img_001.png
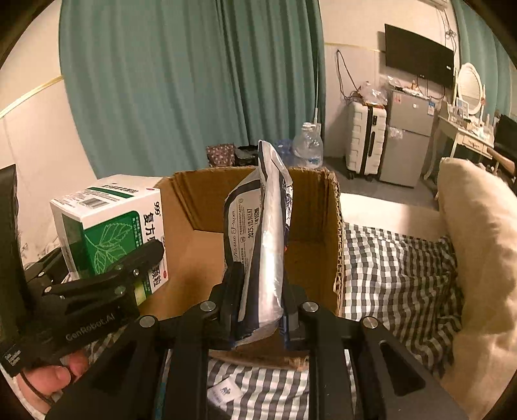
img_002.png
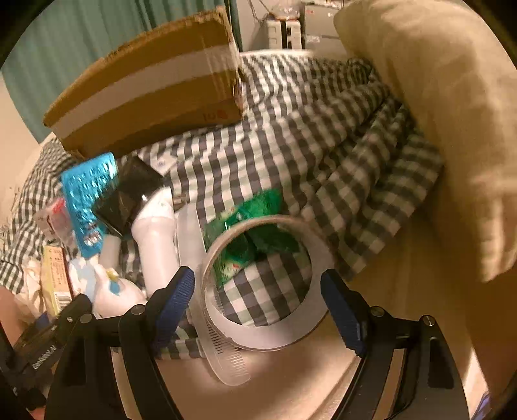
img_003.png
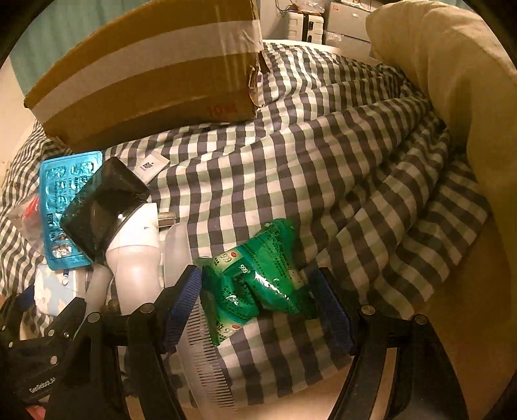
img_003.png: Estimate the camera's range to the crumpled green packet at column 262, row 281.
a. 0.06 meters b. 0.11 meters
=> b.
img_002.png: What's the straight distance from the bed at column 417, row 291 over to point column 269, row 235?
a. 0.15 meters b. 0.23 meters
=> a.
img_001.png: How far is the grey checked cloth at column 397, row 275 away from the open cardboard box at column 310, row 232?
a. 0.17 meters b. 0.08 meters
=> a.
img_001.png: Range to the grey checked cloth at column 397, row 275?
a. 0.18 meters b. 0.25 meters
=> b.
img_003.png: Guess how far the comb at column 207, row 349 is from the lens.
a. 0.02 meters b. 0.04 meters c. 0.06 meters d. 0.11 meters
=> d.
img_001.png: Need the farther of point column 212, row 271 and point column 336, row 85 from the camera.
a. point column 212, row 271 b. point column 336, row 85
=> b.
